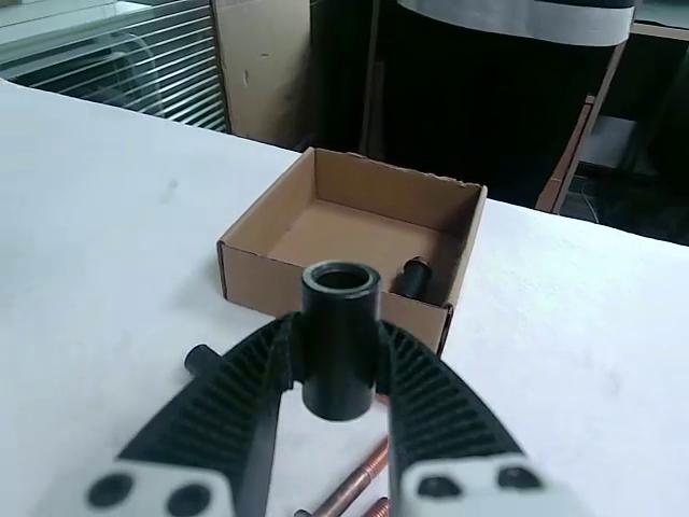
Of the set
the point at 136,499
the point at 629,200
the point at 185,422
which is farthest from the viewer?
the point at 629,200

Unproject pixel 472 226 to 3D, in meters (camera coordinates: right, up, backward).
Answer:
(0.083, 0.023, -0.340)

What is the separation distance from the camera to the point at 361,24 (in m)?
1.533

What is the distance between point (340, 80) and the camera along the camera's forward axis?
5.425 feet

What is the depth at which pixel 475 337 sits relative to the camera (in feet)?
1.077

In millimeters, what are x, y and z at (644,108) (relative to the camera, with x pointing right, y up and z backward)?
(929, 483, -1559)

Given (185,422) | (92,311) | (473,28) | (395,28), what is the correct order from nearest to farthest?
(185,422), (92,311), (473,28), (395,28)

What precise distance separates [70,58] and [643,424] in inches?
37.66

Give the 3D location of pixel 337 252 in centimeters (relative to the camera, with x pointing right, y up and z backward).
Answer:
(-1.3, 0.5, -38.7)

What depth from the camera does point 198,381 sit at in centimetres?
10.4

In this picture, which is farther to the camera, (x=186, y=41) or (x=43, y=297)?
(x=186, y=41)

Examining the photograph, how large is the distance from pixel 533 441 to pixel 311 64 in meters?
1.387

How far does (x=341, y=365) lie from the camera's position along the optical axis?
0.418ft

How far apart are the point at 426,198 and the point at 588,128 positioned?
0.811 meters

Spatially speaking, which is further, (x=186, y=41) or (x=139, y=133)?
(x=186, y=41)

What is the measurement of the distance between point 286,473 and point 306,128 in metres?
1.398

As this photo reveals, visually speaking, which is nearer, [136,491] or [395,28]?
[136,491]

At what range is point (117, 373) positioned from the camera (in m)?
0.284

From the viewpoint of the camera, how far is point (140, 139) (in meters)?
0.521

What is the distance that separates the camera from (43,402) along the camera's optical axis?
0.868 feet

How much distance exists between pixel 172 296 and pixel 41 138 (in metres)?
0.302

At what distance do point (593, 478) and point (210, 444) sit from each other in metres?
0.239

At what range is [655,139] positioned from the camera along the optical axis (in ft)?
5.227
